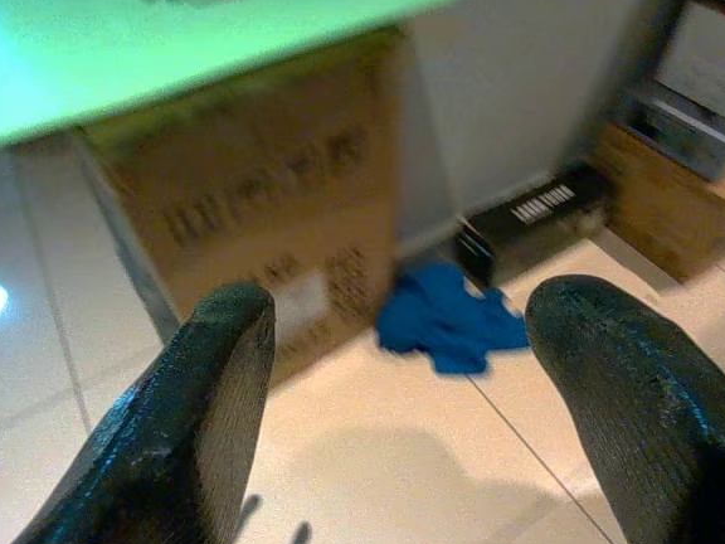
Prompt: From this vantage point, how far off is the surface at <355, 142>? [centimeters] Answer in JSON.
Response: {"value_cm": 57.7}

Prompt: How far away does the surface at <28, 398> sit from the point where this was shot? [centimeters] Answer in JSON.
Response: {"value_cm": 83.7}

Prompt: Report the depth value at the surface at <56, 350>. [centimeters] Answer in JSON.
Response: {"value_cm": 89.5}

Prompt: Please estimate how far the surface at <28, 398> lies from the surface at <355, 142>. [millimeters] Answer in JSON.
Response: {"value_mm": 687}

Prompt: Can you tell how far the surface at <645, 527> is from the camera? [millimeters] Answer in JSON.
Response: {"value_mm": 70}

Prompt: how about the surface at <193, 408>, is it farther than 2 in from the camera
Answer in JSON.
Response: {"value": true}

